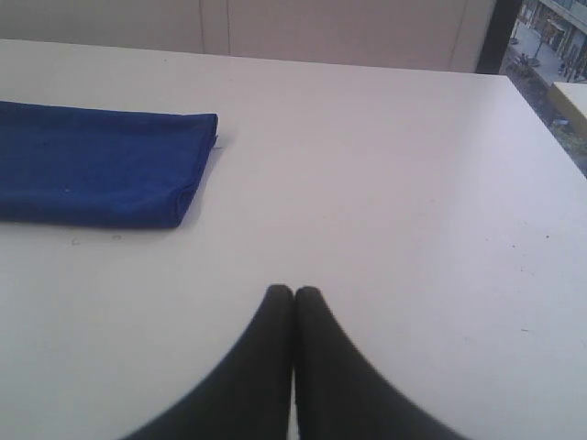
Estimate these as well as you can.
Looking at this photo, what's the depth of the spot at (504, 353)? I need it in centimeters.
29.4
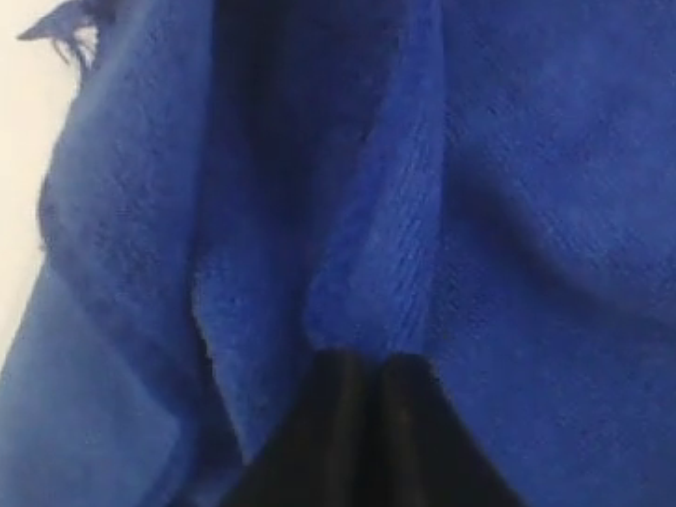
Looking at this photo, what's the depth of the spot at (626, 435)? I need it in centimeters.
15.3
